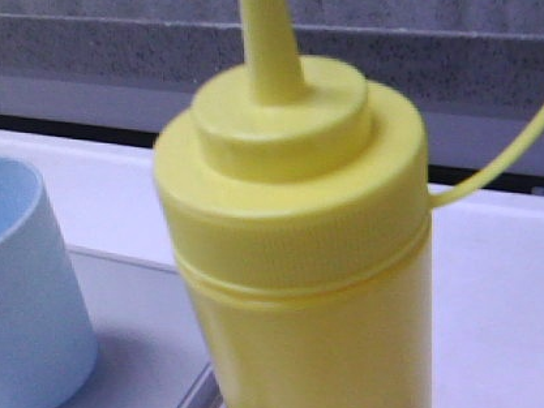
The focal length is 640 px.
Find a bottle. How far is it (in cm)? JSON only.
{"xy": [292, 167], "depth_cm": 12.7}
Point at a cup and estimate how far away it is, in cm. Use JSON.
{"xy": [0, 325], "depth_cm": 21.6}
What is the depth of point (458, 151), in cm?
40.4
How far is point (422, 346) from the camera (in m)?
0.160
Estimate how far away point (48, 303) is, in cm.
22.8
